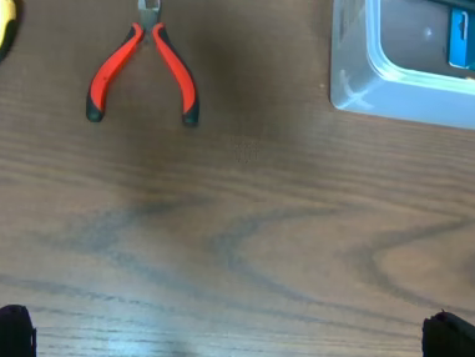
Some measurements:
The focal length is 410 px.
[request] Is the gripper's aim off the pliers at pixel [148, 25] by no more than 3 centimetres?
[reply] No.
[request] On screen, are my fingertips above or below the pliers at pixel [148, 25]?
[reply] Below.
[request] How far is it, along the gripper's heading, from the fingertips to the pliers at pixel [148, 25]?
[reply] 26.6 centimetres.
